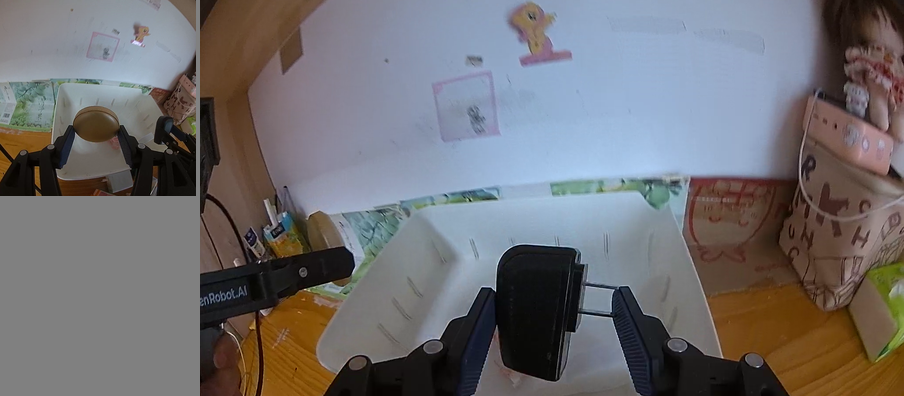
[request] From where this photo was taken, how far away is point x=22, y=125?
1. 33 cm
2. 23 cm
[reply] 2
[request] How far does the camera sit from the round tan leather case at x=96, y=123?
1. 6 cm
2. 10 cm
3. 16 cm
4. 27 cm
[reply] 2
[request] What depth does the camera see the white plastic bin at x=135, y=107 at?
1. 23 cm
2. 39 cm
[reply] 2
